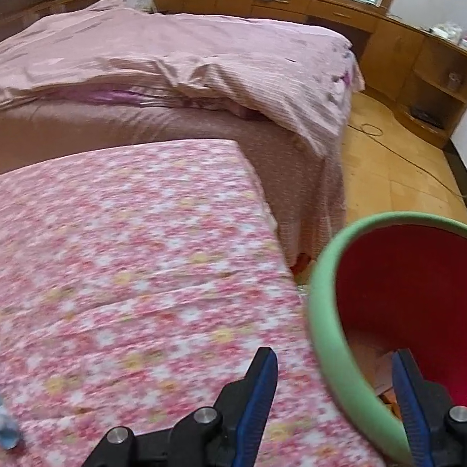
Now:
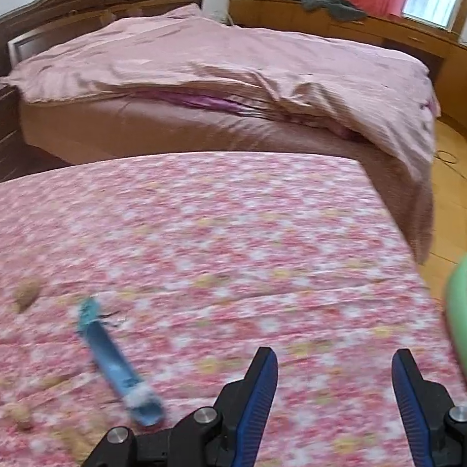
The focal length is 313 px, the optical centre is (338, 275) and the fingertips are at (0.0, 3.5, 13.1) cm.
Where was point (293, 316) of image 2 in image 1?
[128, 325]
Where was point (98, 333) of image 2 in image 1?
out of view
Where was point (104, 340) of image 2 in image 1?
out of view
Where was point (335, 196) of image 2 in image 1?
[197, 183]
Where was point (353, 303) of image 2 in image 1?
[190, 305]
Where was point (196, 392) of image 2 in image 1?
[45, 413]
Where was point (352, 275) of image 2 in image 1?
[196, 272]
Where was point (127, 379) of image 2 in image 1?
out of view
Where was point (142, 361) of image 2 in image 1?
[5, 384]
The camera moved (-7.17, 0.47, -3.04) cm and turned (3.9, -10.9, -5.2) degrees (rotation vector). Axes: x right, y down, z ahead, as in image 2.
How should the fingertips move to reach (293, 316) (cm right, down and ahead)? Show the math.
Same point in image 1: (128, 325)
Lens distortion: too large to triangulate
Depth ≈ 21.5 cm
Right of the camera = (x - centre x) · depth / focal length = (293 - 338) · 21.5 / 313 = -3.1 cm
Down from the camera = (y - centre y) · depth / focal length = (316 - 275) · 21.5 / 313 = 2.8 cm
Offset = (right, down, depth) - fingertips = (-3.1, 2.8, 21.5) - (0.0, 3.5, 13.1) = (-3.1, -0.7, 8.4) cm
Between the fingers? no
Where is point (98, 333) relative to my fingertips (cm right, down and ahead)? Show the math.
Same point in image 1: out of view, so can't triangulate
Depth ≈ 14.9 cm
Right of the camera ≈ -14.9 cm
Down from the camera ≈ 3.6 cm
Offset = (right, down, depth) - fingertips = (-14.9, 3.6, 14.9) - (0.0, 3.5, 13.1) = (-14.9, 0.1, 1.8) cm
Between the fingers? no
